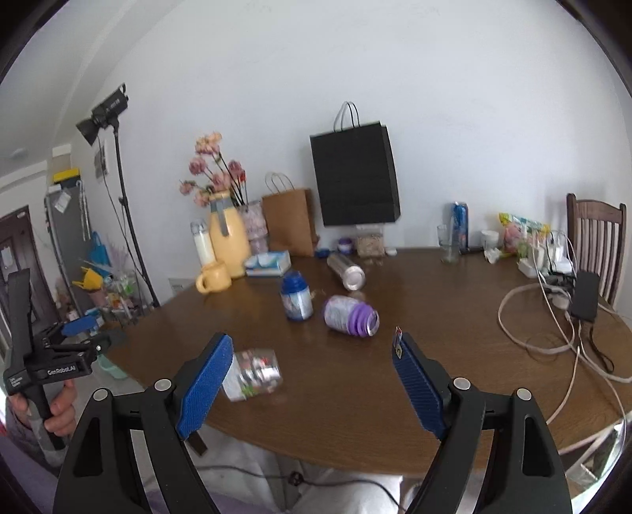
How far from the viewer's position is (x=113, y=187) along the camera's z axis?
1460mm

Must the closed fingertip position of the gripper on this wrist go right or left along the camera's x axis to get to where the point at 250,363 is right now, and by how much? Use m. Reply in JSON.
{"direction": "left", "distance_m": 0.092}

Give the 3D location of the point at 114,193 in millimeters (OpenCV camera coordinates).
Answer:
(-1694, -637, 1484)

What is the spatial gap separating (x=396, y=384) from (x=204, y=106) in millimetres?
1314

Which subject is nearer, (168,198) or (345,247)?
(345,247)

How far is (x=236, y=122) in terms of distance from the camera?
902mm

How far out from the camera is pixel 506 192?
2.093 feet

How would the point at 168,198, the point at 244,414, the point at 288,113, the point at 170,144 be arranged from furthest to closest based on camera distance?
the point at 168,198, the point at 170,144, the point at 288,113, the point at 244,414

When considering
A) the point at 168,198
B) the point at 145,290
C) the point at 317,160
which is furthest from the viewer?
the point at 145,290

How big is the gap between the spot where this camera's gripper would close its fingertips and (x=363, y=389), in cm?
24.9

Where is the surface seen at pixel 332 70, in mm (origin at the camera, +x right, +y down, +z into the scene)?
(73, -745, 687)

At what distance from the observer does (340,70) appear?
67.9 cm

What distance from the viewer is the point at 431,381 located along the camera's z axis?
73 mm

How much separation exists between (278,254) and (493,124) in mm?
916

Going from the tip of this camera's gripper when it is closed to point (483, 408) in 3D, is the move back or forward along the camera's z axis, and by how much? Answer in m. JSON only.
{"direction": "back", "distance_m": 0.075}

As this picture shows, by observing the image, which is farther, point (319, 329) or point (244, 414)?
point (319, 329)

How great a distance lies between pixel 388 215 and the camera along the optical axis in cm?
71.5

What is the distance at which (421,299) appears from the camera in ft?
1.70

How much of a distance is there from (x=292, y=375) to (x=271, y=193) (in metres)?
0.80

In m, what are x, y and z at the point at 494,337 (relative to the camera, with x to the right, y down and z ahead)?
(0.331, 0.125, 0.339)

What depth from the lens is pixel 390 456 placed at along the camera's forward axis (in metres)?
0.21

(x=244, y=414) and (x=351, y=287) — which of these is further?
(x=351, y=287)

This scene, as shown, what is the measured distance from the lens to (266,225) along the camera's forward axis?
100.0 centimetres

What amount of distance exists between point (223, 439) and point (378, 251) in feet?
2.37

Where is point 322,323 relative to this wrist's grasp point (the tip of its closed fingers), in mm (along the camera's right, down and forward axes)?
(20, 80, 377)

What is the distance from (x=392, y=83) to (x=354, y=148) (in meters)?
0.32

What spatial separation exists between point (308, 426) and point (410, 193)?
784 mm
